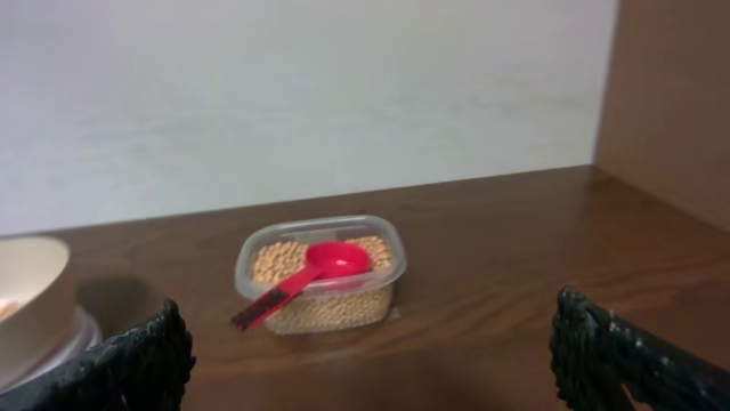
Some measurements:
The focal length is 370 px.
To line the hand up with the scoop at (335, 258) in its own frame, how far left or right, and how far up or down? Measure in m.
Left 0.027 meters, then down 0.133 meters

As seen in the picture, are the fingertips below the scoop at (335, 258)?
Yes

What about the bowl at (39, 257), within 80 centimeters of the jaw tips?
Yes

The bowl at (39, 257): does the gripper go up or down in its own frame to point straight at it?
Down

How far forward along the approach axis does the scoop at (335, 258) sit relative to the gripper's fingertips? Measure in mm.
244 millimeters

